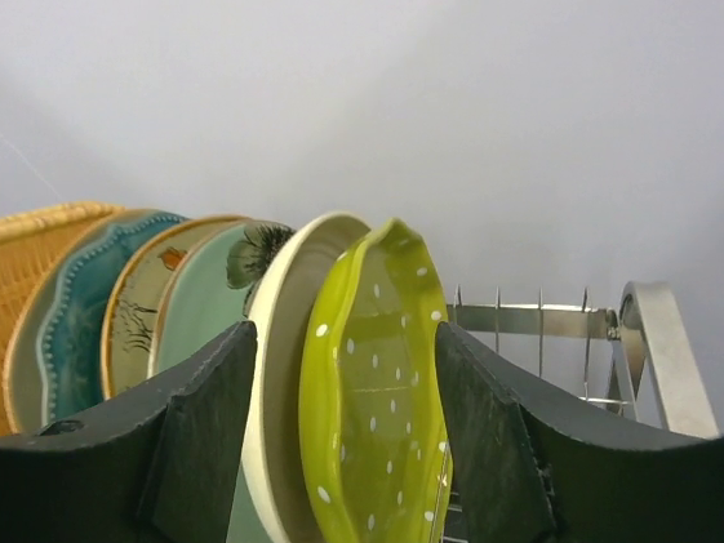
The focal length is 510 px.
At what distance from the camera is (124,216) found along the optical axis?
11.87 inches

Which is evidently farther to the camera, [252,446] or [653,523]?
[252,446]

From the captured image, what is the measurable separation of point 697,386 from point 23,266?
365 mm

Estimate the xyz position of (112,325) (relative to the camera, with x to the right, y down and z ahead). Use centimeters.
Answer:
(-11.7, 2.5, 23.3)

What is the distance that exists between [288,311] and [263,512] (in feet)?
0.27

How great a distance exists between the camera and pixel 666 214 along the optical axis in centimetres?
45.5

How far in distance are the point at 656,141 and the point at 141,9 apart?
0.47m

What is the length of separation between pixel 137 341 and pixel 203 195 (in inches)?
13.75

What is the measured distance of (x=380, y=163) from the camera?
1.623ft

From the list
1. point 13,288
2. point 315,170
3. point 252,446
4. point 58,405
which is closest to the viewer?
point 252,446

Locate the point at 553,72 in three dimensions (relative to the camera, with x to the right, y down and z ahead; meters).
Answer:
(0.155, -0.161, 0.410)

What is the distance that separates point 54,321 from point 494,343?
46.3cm

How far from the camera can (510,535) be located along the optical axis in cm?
8.3

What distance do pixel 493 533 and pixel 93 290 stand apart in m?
0.24

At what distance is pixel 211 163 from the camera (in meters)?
0.54

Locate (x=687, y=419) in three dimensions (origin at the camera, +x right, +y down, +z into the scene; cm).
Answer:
(14.5, 6.6, 22.7)

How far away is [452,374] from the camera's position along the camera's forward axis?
0.13 meters

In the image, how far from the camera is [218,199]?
571mm

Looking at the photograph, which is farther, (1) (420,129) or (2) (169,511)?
(1) (420,129)

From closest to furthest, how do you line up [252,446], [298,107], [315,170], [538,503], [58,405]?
[538,503] < [252,446] < [58,405] < [298,107] < [315,170]

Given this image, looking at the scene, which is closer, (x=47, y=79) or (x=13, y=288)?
(x=13, y=288)

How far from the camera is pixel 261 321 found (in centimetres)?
21.4

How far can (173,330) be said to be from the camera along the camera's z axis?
9.33 inches
